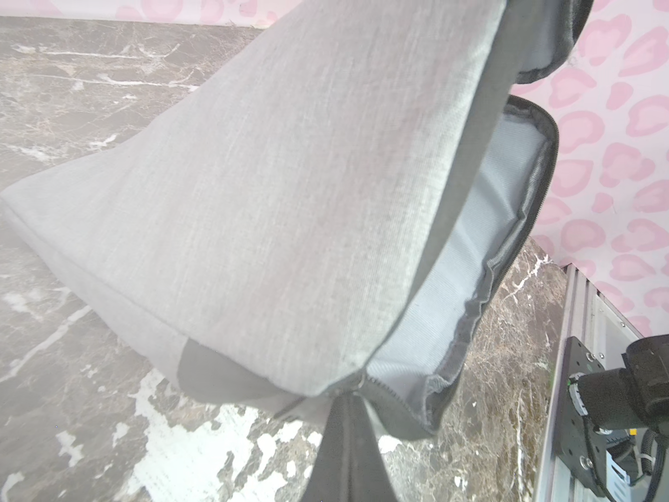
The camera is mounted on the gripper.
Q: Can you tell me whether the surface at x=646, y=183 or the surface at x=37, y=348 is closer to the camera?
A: Closer: the surface at x=37, y=348
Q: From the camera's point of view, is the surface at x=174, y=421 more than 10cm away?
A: Yes.
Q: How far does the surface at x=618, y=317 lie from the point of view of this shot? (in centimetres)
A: It's 55.9cm away.
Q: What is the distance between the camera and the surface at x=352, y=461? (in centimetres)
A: The depth is 6.7cm.
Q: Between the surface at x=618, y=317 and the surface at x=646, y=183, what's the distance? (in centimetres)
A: Looks like 26.1cm.
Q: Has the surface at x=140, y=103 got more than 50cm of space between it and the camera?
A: No.
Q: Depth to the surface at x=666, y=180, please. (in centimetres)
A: 45.1cm.
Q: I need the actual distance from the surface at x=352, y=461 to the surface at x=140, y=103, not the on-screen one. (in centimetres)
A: About 38.6cm.
